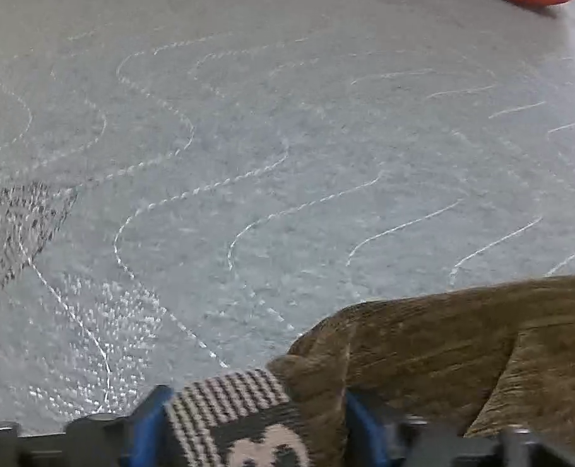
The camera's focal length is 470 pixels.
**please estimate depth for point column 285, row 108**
27.8 cm.

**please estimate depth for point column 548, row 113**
32.6 cm.

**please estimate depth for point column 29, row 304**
17.7 cm.

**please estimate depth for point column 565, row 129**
31.5 cm.

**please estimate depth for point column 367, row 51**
33.9 cm.

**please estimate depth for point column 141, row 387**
16.0 cm.

